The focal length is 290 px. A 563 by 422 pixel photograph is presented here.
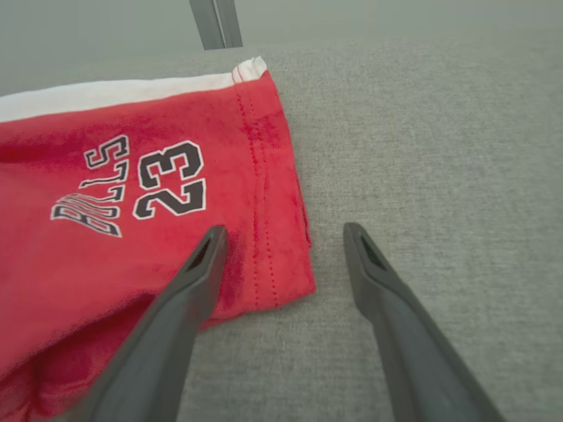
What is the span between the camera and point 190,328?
0.07 meters

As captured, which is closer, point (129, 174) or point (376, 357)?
point (376, 357)

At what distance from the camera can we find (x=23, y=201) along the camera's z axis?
0.390ft

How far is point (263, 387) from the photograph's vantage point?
0.277 ft

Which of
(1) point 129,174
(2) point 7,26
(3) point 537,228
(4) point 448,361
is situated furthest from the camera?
(2) point 7,26

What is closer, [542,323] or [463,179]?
[542,323]

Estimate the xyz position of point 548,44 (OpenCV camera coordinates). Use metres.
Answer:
(0.184, -0.114, 0.194)

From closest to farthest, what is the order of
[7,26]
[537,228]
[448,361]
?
[448,361] < [537,228] < [7,26]

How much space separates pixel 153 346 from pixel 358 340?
0.06 m

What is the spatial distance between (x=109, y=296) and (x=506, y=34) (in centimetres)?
29.4

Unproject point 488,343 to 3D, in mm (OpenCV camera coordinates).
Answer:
(62, 39, 86)

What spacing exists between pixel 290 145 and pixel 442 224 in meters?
0.07

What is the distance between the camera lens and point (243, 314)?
9.7 cm

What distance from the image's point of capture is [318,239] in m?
0.11

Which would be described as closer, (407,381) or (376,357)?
(407,381)

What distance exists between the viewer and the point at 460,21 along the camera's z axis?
452mm

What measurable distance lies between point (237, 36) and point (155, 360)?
0.57m

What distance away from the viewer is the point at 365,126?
15.1 centimetres

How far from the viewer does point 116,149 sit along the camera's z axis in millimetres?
139

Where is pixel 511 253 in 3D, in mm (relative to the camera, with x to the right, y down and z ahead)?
(81, 15, 102)

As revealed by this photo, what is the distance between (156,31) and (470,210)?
592mm

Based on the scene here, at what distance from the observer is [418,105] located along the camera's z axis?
0.16m

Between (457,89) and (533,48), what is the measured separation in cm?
8.4
